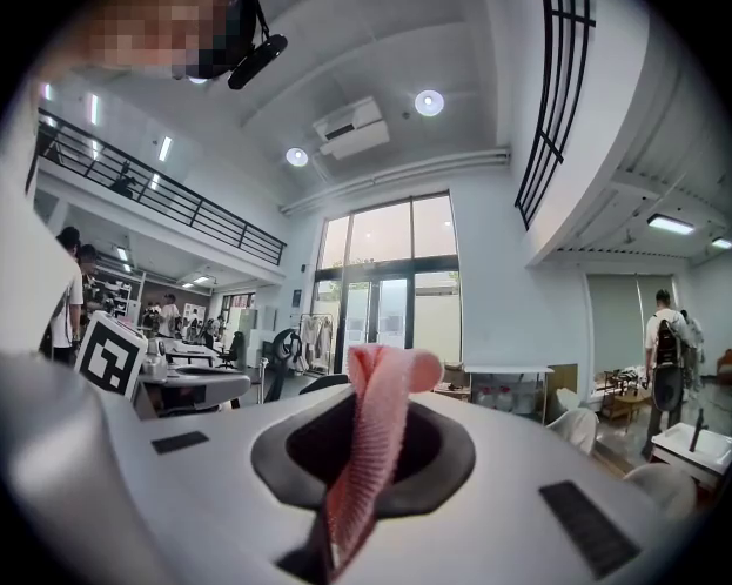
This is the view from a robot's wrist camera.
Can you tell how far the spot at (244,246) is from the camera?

4.09 m

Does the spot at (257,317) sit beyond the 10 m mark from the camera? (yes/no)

No

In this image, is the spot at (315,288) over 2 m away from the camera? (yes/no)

Yes

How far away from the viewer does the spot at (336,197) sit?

4.50 m

